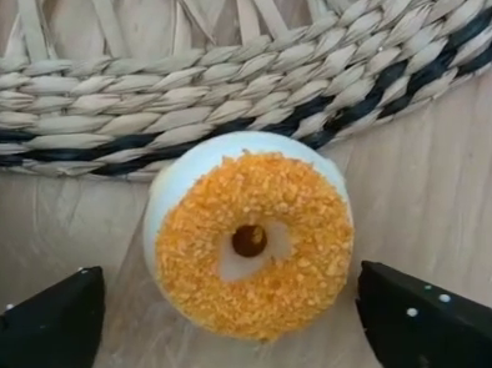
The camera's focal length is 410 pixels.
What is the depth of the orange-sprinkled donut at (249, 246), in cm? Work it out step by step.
True size ≈ 4.8 cm
Edge pixels: (248, 132), (248, 337)
Apparent size = 337 - 132 = 205 px
Distance = focal length × true size / apparent size = 410 × 4.8 / 205 = 9.6 cm
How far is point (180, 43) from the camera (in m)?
0.104
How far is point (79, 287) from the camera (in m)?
0.089
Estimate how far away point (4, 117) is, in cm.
10.3
